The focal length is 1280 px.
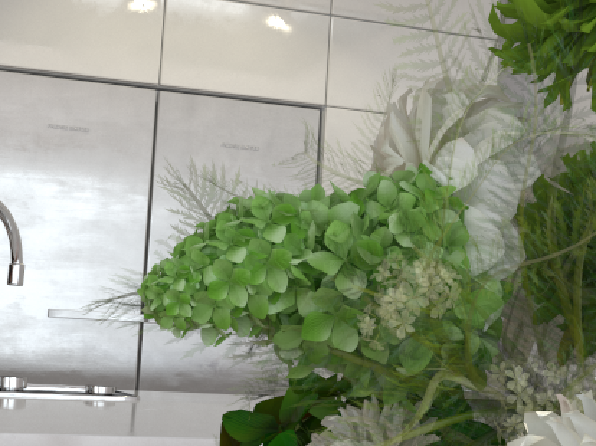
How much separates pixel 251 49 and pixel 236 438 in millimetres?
3829

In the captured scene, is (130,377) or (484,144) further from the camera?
(130,377)

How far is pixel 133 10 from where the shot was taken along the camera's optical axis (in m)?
4.05

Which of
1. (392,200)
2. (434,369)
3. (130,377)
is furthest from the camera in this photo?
(130,377)

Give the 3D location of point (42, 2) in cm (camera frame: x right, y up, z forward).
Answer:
(-79, 68, 396)

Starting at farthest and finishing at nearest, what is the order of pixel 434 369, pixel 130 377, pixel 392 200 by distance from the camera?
pixel 130 377, pixel 392 200, pixel 434 369

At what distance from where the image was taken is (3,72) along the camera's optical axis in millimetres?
3915

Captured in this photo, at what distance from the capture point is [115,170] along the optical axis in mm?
4007

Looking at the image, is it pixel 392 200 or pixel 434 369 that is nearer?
pixel 434 369

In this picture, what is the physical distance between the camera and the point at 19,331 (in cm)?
388

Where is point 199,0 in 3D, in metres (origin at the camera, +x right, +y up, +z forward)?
(-0.32, 0.72, 4.12)

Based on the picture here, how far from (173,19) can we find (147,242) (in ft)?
2.36

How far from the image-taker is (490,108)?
0.33 meters

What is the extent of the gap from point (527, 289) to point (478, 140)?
5 cm

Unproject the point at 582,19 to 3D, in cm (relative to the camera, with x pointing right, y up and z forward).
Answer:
(7, 5, 30)

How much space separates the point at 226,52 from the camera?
4.14m

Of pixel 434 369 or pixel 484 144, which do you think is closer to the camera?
pixel 434 369

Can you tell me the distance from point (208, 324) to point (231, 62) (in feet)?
12.7

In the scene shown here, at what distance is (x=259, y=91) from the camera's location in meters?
4.17

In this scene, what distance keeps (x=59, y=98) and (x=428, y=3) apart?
3.72m

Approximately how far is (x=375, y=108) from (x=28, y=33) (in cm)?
116

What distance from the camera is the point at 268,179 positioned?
13.7 ft

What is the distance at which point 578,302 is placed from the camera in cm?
30
